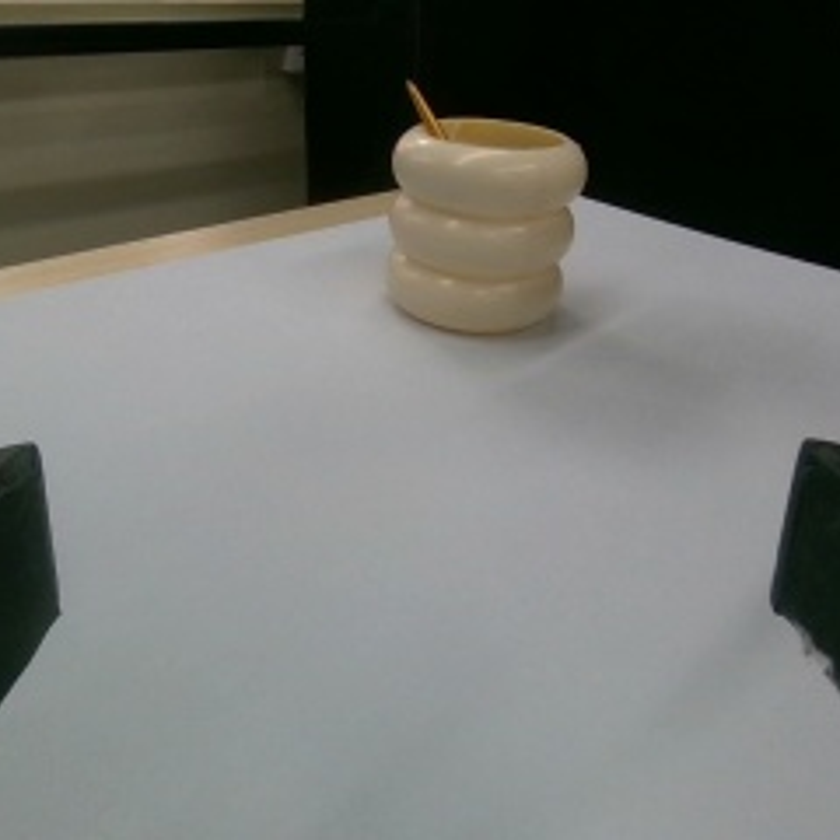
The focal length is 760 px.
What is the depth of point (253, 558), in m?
0.261
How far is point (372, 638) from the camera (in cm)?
23.3
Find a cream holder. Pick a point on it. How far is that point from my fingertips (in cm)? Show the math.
Where the fingertips would meet: pixel (400, 471), depth ~ 11.4 cm
Cream holder: pixel (491, 180), depth ~ 37.3 cm
Forward = object depth - fingertip depth = 37.3 - 11.4 = 25.9 cm
Right of the fingertips ~ 6.7 cm
Down from the fingertips ~ -12.6 cm
Total distance = sqrt(forward**2 + right**2 + down**2) = sqrt(25.9**2 + 6.7**2 + (-12.6)**2) = 29.6 cm
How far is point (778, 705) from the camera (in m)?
0.219
